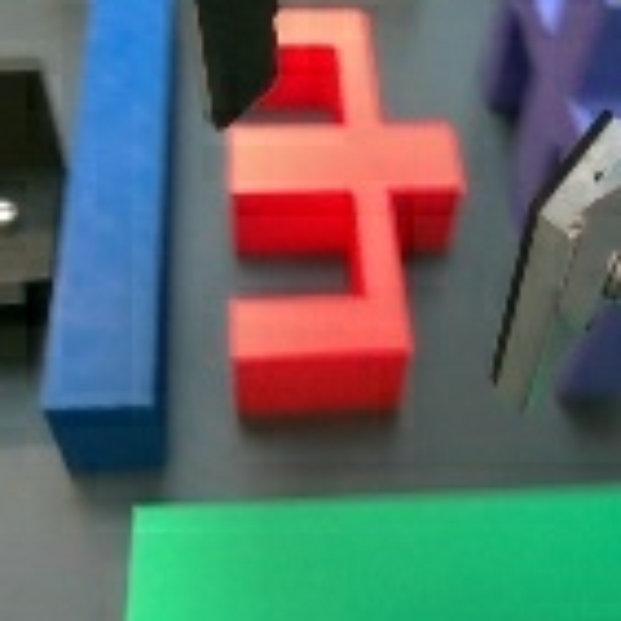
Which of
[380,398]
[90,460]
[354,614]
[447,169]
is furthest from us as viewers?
[447,169]

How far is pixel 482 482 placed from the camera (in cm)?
26.8

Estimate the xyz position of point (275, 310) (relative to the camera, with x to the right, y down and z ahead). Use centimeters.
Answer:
(-1.3, 0.0, 26.4)

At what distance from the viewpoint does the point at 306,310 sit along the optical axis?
265mm

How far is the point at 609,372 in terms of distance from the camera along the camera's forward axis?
0.912 feet

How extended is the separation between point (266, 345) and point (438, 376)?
79 millimetres

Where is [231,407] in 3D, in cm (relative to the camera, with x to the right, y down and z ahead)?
(-3.2, 3.0, 27.9)

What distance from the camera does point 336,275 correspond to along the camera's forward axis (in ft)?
1.023

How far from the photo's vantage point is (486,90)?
36.5cm

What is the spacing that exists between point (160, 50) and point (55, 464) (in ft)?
0.484

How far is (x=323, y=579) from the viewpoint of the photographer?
21.0 centimetres

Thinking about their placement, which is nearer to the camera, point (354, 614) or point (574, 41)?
point (354, 614)

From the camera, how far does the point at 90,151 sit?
0.288m

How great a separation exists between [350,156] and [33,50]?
7.27 inches

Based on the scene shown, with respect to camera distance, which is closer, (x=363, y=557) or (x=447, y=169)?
(x=363, y=557)

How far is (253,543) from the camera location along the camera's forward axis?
0.214m

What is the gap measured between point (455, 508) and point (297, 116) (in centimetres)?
19.0

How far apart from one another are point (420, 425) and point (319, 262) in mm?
75

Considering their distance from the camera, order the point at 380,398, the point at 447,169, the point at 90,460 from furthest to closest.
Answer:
the point at 447,169 > the point at 380,398 > the point at 90,460

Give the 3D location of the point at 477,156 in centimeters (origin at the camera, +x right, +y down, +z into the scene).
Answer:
(8.5, -5.9, 35.1)

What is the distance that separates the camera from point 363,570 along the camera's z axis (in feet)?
0.696

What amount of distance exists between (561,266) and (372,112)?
0.700ft

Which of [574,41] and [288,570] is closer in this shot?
[288,570]
